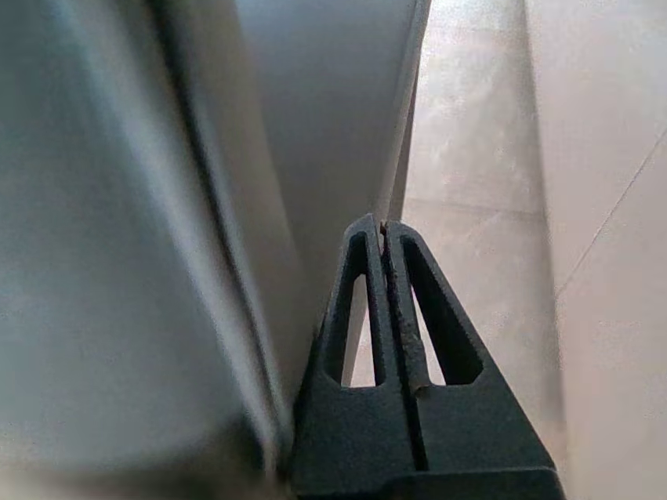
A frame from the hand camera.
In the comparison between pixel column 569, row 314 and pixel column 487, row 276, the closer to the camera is pixel column 569, row 314.
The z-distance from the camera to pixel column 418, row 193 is 94.4 centimetres.
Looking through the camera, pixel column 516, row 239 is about 87.6 centimetres away.
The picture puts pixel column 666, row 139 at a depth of 48.3 centimetres.
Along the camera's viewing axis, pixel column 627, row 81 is 60.7 centimetres out.
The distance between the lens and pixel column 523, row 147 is 100.6 centimetres.
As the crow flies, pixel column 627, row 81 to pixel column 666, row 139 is 16.1 centimetres.
